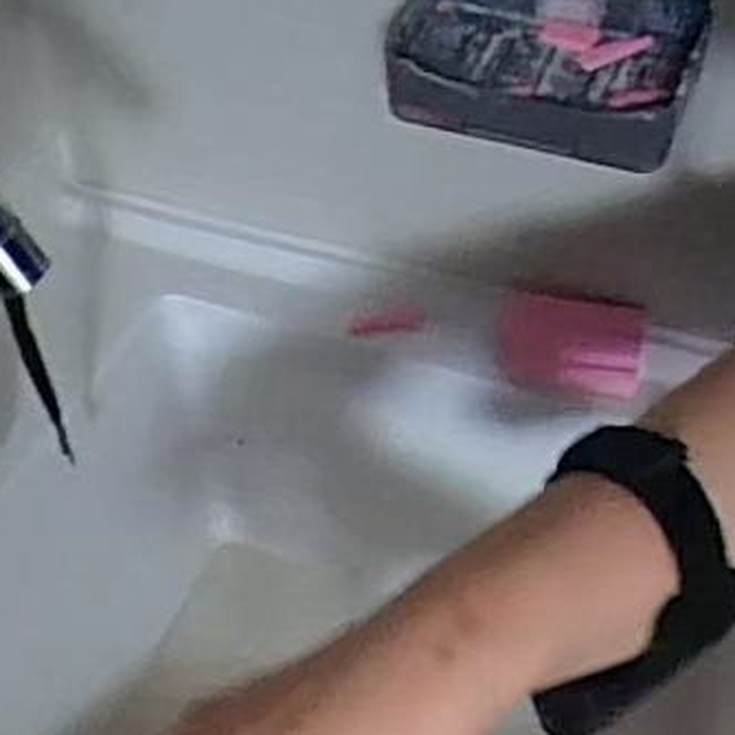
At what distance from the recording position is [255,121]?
732 mm

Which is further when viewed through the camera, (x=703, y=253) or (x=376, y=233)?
(x=376, y=233)

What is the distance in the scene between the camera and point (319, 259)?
764 mm

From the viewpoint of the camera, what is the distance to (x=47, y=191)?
0.792 metres

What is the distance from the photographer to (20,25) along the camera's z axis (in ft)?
2.389

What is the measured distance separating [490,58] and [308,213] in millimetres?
210

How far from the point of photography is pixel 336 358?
0.737 metres

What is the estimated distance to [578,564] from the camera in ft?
1.170

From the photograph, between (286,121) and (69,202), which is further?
(69,202)

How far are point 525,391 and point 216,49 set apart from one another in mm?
264

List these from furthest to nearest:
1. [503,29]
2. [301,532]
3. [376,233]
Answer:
[301,532] → [376,233] → [503,29]

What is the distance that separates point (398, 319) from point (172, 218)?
171mm

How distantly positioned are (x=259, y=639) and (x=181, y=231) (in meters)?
0.315

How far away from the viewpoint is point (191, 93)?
2.416ft

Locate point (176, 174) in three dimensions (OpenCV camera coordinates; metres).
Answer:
(-0.122, -0.123, 0.781)

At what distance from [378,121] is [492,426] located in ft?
0.611

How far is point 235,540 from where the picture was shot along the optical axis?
0.850 meters

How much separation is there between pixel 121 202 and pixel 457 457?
0.277m

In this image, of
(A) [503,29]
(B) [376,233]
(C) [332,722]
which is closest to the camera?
(C) [332,722]

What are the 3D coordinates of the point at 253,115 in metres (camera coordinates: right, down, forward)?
(-0.068, -0.150, 0.730)

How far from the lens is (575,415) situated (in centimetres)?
70.0

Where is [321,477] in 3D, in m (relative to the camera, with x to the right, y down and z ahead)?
(-0.030, 0.071, 0.791)
